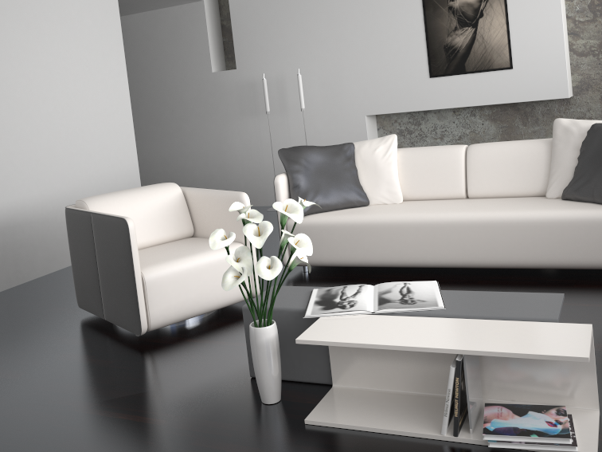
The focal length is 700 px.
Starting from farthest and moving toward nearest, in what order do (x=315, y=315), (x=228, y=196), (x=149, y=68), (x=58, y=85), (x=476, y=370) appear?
(x=149, y=68) → (x=58, y=85) → (x=228, y=196) → (x=315, y=315) → (x=476, y=370)

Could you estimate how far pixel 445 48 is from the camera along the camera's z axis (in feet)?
20.6

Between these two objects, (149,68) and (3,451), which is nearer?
(3,451)

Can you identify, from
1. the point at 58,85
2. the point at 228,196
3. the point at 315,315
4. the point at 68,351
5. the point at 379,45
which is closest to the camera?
the point at 315,315

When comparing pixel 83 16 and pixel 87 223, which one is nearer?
pixel 87 223

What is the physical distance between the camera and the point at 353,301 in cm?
289

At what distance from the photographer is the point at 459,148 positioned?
15.4 ft

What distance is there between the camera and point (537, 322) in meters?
2.51

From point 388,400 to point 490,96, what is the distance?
4162mm

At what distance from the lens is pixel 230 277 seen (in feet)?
8.33

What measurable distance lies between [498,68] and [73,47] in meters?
3.67

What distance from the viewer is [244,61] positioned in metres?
7.25

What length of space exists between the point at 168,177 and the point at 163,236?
3.87m

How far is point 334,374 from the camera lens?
2.89 metres

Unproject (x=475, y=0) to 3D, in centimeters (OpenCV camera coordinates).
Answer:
(156, -199, 608)

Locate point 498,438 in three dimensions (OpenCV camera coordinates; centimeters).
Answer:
(62, 66, 235)

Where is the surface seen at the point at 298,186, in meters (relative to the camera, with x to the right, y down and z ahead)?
(-0.02, -0.26, 4.59)

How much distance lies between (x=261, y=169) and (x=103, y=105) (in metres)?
2.02

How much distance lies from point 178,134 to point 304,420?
5.60 meters

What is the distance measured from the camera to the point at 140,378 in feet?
10.6

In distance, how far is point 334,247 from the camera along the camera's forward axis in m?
4.48

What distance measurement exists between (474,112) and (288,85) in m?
1.87

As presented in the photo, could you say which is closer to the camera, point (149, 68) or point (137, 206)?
point (137, 206)
